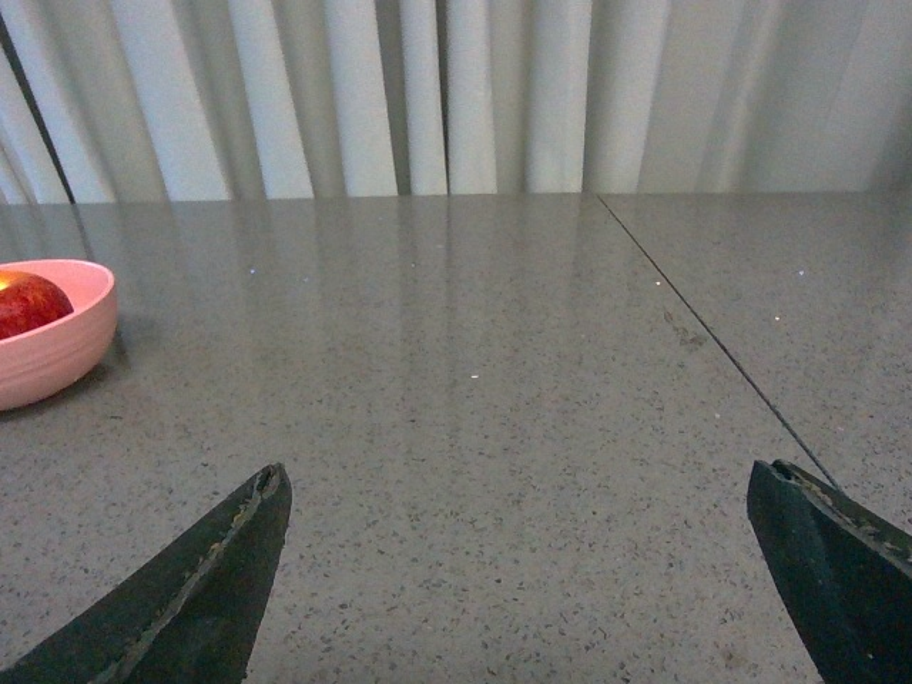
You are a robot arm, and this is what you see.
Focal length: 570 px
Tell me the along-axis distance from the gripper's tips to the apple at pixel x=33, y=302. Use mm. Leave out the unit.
226

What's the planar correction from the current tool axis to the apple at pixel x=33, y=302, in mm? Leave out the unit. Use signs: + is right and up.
(-260, -74)

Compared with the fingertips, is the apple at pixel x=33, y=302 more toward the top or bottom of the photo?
top

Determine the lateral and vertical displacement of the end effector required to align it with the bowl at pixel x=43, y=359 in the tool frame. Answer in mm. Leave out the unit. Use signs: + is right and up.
(-236, -91)

